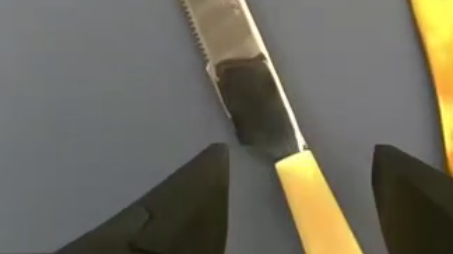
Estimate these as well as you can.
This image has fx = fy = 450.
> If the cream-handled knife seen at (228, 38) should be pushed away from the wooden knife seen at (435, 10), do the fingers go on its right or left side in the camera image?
right
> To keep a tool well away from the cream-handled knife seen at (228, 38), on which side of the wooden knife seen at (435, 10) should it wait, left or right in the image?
right
